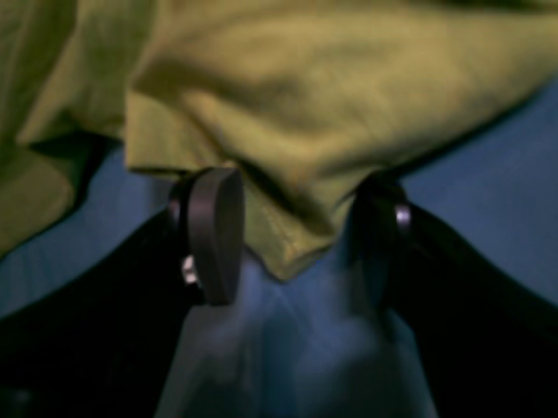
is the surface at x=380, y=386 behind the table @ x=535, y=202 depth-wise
Yes.
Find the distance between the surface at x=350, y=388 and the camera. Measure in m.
It's roughly 0.117m from the lens.
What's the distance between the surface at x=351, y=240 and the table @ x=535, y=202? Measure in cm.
Around 5.6cm.
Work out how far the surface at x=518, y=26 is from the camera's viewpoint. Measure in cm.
7.3cm, roughly.
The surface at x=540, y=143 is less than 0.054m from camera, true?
No.
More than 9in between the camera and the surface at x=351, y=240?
No.
